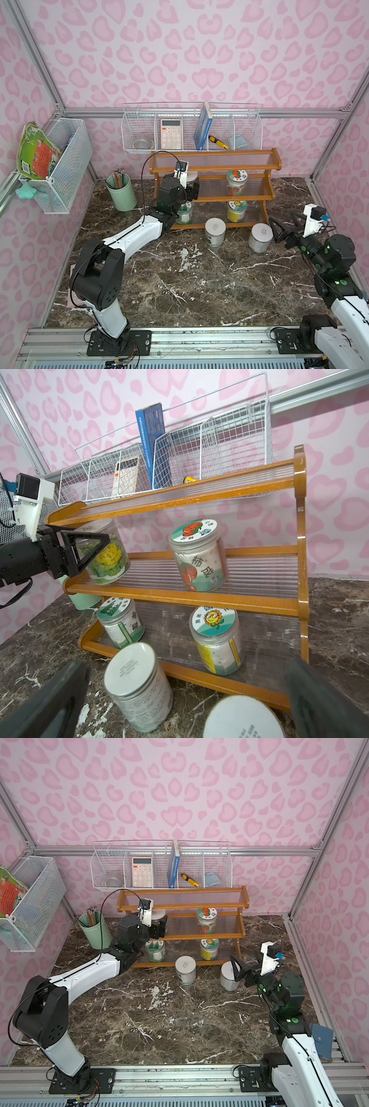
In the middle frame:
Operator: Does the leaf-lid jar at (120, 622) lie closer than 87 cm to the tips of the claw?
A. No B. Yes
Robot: B.
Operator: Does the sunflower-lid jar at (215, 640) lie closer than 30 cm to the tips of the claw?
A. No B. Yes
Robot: B.
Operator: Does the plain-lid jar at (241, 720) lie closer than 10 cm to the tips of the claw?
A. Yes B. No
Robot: B.
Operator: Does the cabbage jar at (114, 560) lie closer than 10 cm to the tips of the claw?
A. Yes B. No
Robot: B.
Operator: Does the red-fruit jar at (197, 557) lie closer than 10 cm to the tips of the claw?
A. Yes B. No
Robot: B.
